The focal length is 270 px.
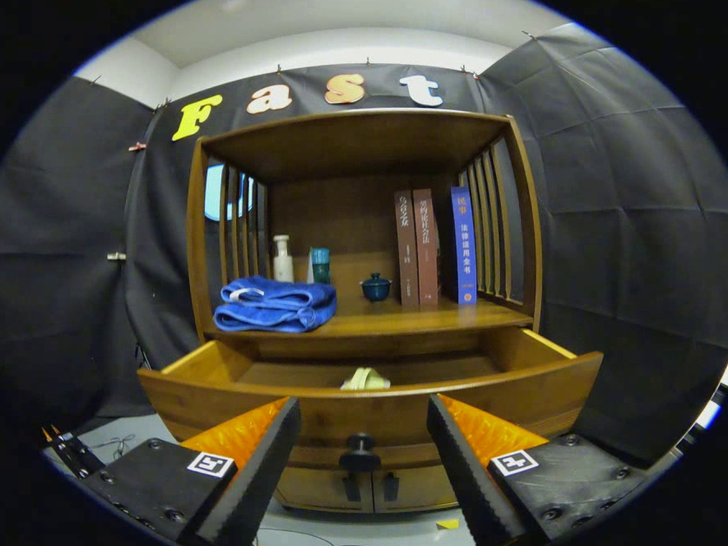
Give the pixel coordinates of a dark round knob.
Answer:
[361,453]

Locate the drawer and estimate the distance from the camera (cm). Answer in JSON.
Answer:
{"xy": [368, 394], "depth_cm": 18.5}

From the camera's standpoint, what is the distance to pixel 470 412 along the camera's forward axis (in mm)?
104

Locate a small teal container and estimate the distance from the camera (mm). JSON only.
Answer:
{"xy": [321, 266], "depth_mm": 578}

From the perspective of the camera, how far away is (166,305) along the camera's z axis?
1.028 m

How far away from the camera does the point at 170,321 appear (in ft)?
3.420

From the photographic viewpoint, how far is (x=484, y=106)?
1.046 meters

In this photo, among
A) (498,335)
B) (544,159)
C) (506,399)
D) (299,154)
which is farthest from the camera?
(544,159)

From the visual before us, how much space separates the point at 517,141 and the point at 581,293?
0.695m

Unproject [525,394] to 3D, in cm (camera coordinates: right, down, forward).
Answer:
(14.2, 12.0, 18.2)

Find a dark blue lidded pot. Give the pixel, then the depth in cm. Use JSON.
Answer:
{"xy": [377, 286], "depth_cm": 58.6}

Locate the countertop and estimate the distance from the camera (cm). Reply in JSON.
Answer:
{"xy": [410, 319], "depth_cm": 42.6}

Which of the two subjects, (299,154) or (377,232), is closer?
(299,154)

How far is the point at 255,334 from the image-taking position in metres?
0.368

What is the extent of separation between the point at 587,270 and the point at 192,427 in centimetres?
106.7

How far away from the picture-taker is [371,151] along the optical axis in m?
0.516

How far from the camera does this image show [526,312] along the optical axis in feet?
1.203

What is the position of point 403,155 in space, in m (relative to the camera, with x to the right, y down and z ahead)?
(0.085, -0.298, 0.535)

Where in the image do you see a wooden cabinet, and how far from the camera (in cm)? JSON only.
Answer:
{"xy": [361, 229], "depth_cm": 70.1}

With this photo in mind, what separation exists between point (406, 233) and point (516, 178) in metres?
0.250

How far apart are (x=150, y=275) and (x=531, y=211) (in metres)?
1.419

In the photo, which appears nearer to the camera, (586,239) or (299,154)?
(299,154)

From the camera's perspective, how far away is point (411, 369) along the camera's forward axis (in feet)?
1.528
